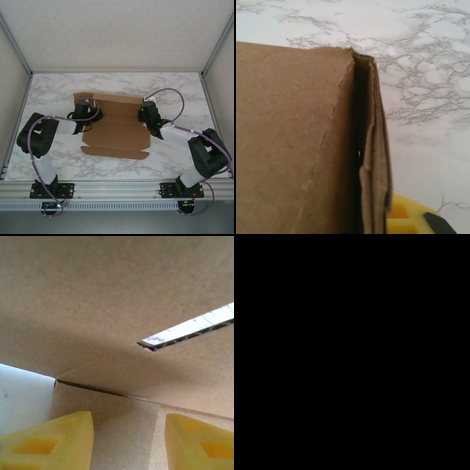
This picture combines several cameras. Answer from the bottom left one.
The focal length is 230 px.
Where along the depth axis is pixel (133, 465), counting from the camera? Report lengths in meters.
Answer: About 0.114 m.
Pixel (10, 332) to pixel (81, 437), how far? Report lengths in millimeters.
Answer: About 41 mm.
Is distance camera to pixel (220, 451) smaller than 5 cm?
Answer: No.
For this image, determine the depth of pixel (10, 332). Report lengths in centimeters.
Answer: About 5.6 cm.
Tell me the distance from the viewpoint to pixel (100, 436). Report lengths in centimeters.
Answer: About 10.5 cm.
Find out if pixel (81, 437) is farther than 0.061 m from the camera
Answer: Yes.
